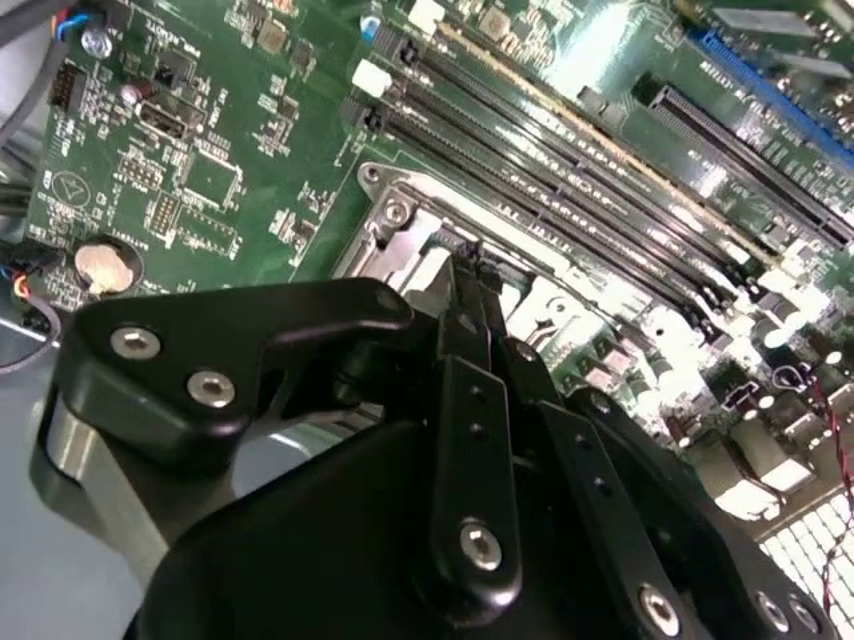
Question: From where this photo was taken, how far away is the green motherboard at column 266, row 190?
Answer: 17.7 centimeters

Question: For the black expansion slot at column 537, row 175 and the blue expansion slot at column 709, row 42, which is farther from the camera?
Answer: The black expansion slot

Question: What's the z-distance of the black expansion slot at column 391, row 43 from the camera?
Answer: 13.6 centimeters

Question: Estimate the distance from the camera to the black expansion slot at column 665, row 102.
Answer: 15.1 centimeters

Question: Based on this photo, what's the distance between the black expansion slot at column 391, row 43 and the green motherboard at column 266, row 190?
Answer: 6.7 centimeters

